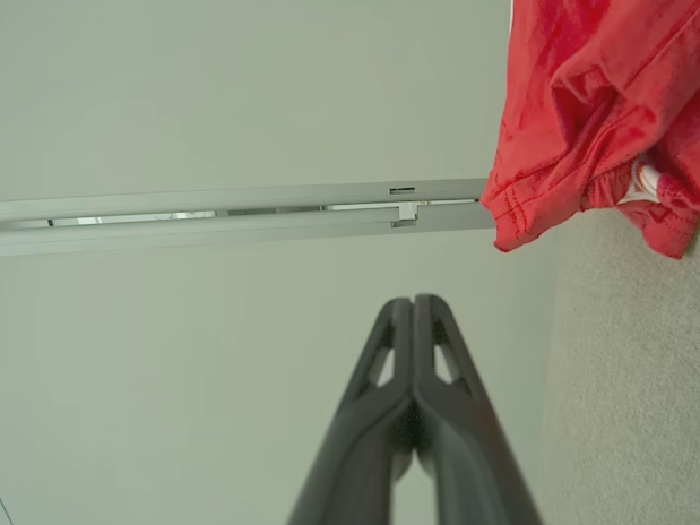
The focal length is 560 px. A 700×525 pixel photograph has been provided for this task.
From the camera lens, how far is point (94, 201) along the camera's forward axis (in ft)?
1.908

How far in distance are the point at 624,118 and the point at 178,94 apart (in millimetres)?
456

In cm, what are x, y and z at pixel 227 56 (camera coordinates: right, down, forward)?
(-11.3, -19.3, 53.3)

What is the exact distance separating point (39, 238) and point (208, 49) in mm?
266

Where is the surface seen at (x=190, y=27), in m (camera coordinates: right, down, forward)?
(-0.145, -0.215, 0.524)

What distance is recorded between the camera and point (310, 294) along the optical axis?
0.641 meters

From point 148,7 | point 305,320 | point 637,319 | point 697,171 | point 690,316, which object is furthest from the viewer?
point 305,320

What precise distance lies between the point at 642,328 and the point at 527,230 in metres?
0.078

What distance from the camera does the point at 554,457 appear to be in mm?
409

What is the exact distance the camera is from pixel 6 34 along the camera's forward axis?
535 millimetres

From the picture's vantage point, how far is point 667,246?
0.678 feet

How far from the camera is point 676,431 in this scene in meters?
0.220

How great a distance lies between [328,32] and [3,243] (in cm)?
39.9

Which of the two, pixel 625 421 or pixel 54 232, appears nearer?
pixel 625 421

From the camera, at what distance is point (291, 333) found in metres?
0.656

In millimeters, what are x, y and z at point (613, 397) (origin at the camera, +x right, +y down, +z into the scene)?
(141, 72, 286)

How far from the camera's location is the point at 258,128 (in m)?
0.556

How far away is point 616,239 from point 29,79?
54.0cm

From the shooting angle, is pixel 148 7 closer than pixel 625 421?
No

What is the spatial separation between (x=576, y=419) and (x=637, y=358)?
110 mm

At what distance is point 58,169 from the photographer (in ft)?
1.883

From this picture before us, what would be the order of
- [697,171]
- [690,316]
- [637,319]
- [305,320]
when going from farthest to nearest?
[305,320]
[637,319]
[690,316]
[697,171]

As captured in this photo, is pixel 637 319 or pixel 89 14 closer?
pixel 637 319
